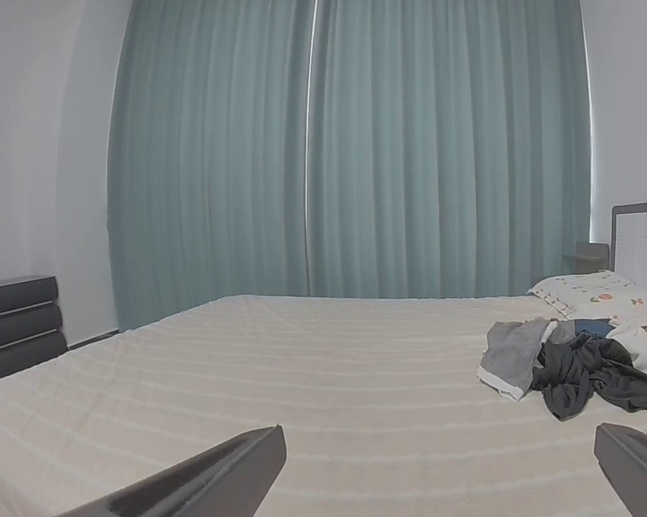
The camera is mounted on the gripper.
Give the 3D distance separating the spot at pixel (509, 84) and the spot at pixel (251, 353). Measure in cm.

191.2 centimeters

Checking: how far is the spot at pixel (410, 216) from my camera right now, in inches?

It's 74.4 inches away.

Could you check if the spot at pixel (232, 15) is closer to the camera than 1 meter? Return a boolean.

False

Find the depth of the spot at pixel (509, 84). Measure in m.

It's roughly 1.638 meters from the lens.

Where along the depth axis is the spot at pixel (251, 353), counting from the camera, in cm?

It's about 96.2 centimeters away.

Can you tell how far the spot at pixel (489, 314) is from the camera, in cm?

117.1 centimeters from the camera.

